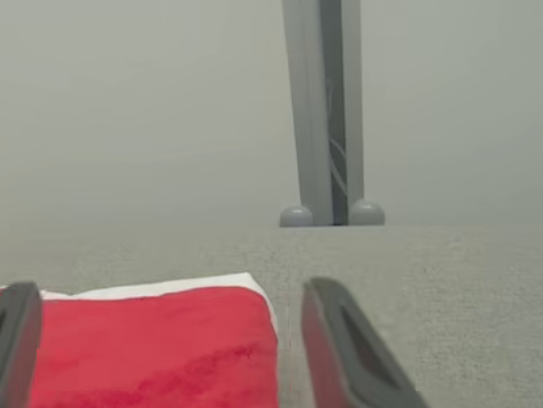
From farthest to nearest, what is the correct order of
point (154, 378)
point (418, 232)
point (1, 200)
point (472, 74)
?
point (1, 200), point (472, 74), point (418, 232), point (154, 378)

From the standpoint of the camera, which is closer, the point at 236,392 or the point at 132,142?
the point at 236,392

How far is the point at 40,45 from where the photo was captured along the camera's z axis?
726 mm

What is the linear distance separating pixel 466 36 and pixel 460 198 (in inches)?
6.75

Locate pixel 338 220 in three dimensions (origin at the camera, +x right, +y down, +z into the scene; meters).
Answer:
(0.076, 0.020, 0.781)

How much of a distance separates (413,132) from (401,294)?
39.0cm

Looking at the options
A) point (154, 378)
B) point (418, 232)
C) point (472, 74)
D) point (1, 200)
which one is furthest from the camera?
point (1, 200)

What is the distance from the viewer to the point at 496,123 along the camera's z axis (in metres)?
0.70

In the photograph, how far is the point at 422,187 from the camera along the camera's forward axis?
0.74 m

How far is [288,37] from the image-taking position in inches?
27.01

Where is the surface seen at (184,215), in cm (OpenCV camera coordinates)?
(-10.6, 1.4, 78.7)

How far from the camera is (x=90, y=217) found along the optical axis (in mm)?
811

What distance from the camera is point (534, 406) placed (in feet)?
0.88

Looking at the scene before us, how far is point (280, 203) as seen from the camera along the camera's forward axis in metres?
0.77

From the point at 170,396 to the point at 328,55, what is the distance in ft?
1.77

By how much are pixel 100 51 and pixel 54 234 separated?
0.31 m

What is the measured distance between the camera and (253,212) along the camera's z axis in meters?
0.78

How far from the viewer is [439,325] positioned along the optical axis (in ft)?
1.06

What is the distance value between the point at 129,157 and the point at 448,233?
45.3cm

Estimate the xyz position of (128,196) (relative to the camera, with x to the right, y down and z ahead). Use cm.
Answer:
(-17.9, -0.9, 79.6)

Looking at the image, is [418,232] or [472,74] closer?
[418,232]

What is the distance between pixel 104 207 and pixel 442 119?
40.5 cm
